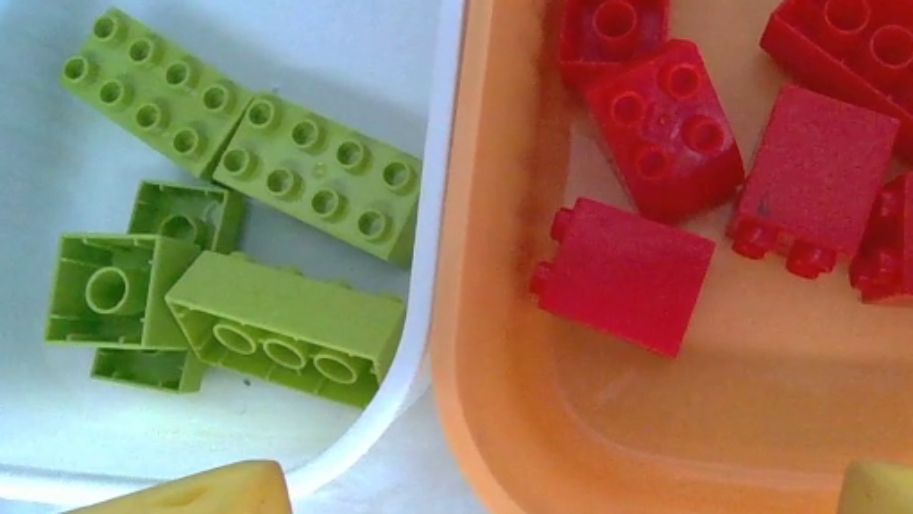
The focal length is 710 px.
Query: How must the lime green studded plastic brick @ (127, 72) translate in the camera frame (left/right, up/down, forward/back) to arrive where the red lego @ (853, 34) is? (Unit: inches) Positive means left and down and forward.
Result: (-8.7, -0.1, -1.2)
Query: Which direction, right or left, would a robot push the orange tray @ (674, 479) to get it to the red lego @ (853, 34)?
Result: right
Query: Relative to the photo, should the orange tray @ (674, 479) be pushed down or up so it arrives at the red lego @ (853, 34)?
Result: up
